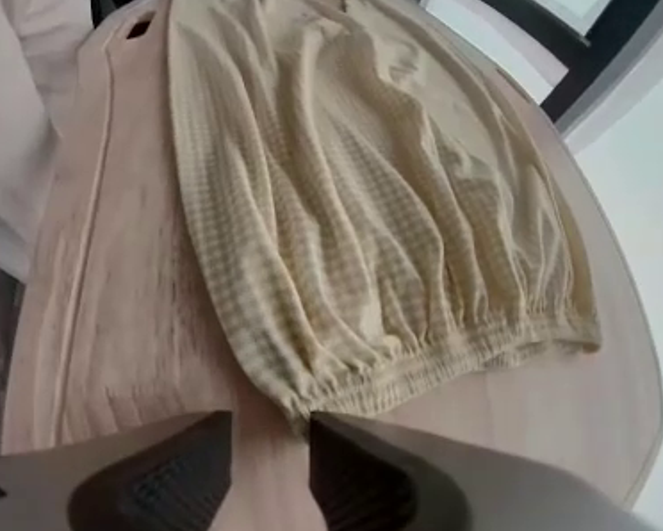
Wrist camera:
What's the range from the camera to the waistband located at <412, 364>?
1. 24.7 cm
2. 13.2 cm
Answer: 2. 13.2 cm
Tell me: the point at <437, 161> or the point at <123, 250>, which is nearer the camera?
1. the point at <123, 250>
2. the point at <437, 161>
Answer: 1. the point at <123, 250>
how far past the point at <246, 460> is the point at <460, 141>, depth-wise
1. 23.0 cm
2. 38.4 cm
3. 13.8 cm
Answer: 3. 13.8 cm
